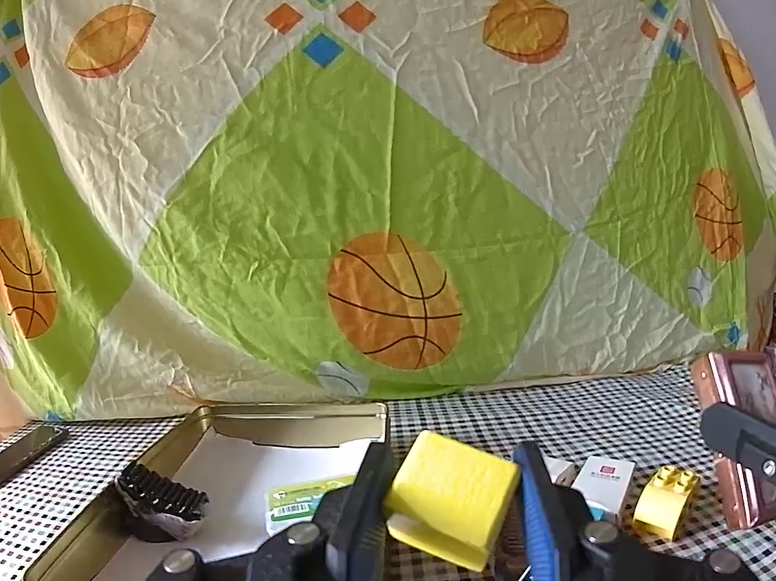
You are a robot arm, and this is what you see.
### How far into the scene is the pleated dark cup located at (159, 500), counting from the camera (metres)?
Depth: 0.215 metres.

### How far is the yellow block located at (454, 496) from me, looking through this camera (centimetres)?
I'd estimate 9.8 centimetres.

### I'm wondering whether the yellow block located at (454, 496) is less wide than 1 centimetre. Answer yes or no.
No.

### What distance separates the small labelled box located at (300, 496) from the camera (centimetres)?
The depth is 25.8 centimetres.

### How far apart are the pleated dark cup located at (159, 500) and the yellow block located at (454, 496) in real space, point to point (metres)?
Roughly 0.236 metres.

